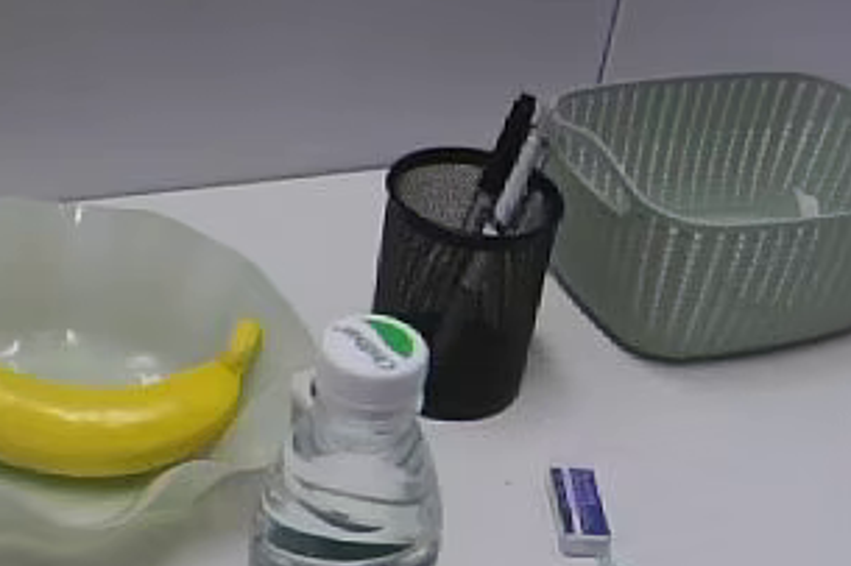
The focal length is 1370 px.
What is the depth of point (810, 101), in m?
0.81
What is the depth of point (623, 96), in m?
0.77
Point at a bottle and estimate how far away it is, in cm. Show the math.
Pixel: (344, 556)
Edge pixels: (260, 505), (440, 544)
Size in pixels = √((440 − 260)² + (544 − 505)²) = 184 px
True size ≈ 5.6 cm
Distance from the camera = focal length × true size ÷ size in pixels = 1370 × 5.6 ÷ 184 = 41.7 cm
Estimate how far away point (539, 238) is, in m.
0.61
